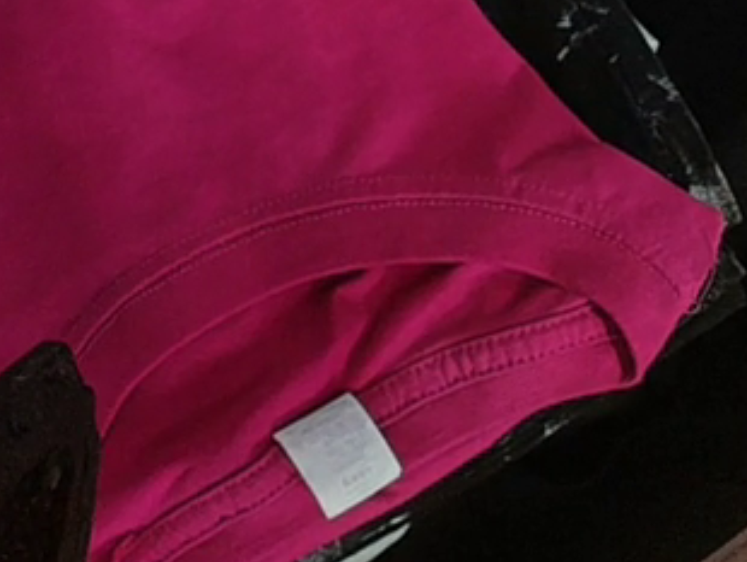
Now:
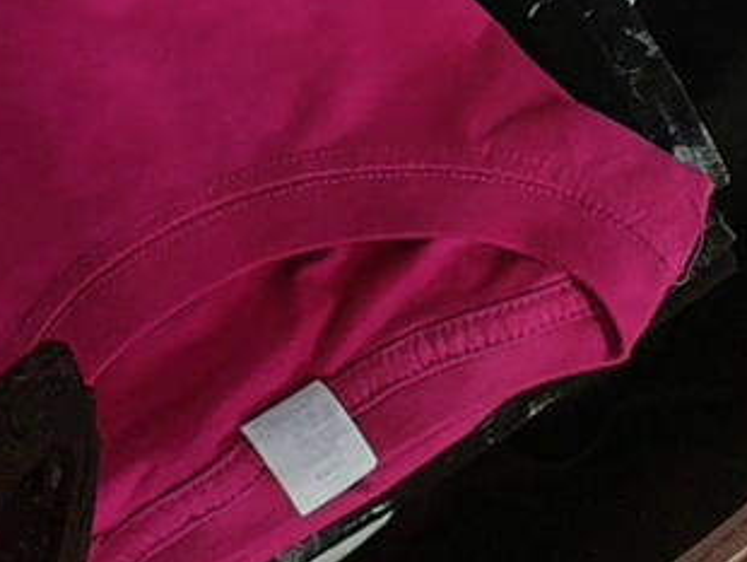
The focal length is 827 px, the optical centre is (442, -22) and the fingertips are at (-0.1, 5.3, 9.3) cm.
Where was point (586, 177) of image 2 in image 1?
[608, 210]
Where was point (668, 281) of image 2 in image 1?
[681, 309]
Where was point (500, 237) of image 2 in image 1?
[525, 264]
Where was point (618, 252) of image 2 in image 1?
[635, 281]
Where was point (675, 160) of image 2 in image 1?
[691, 198]
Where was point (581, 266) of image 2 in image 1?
[600, 293]
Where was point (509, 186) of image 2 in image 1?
[536, 217]
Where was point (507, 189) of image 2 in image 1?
[533, 219]
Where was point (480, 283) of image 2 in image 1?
[505, 306]
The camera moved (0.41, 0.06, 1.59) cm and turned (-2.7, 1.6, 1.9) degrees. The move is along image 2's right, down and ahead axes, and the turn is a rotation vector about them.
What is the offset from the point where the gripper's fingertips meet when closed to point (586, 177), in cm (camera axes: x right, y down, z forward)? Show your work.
In image 1: (608, 210)
Lens distortion: too large to triangulate
Depth ≈ 20.2 cm
Right of the camera ≈ 3.6 cm
Down from the camera ≈ 5.0 cm
Offset = (right, down, depth) - fingertips = (3.6, 5.0, 20.2) - (-0.1, 5.3, 9.3) = (3.7, -0.3, 10.9) cm
Between the fingers? no
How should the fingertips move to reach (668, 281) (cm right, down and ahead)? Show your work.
In image 1: (681, 309)
Lens distortion: too large to triangulate
Depth ≈ 19.3 cm
Right of the camera ≈ 5.7 cm
Down from the camera ≈ 7.6 cm
Offset = (right, down, depth) - fingertips = (5.7, 7.6, 19.3) - (-0.1, 5.3, 9.3) = (5.8, 2.3, 10.0) cm
Between the fingers? no
